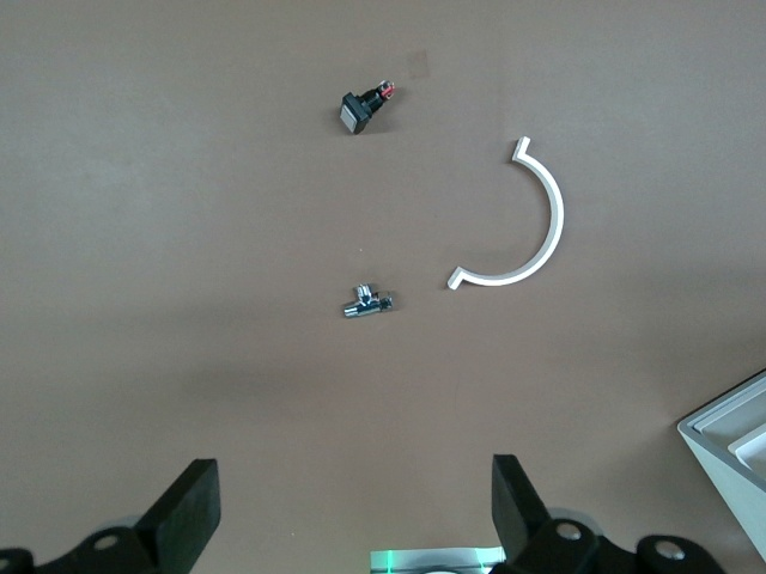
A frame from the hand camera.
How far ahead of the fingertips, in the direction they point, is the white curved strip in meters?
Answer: 0.403m
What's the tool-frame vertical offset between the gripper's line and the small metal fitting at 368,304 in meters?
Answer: Up 0.012m
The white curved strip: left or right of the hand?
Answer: Right
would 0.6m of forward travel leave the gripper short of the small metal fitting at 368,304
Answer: No
